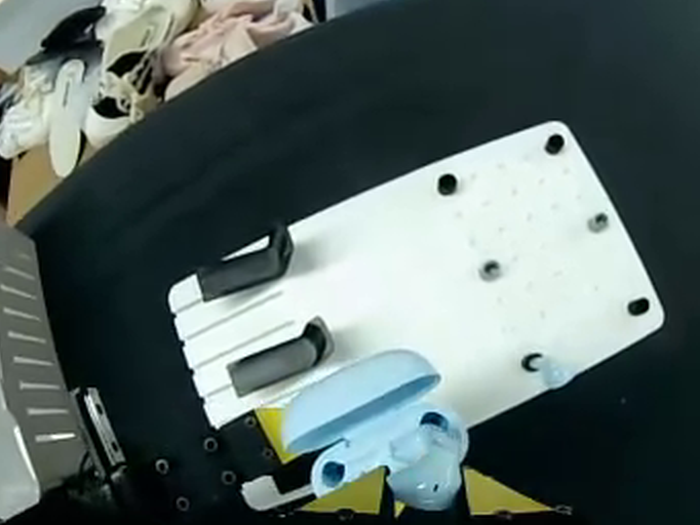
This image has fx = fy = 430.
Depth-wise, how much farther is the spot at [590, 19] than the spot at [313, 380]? 42 mm.
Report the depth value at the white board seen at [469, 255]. 255 mm.
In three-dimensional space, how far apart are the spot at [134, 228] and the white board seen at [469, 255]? 251 mm.
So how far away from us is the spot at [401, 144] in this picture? 289 mm.
